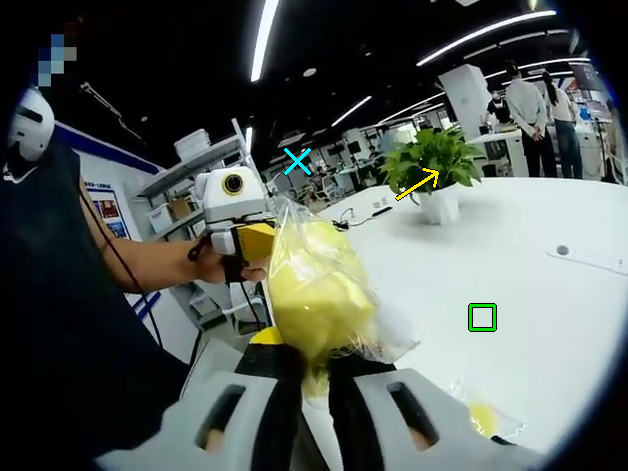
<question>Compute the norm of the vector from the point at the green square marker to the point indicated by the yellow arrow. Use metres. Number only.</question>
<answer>0.38</answer>
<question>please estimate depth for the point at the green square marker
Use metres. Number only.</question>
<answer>0.25</answer>
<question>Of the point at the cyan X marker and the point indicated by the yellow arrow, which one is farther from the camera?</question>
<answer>point at the cyan X marker</answer>
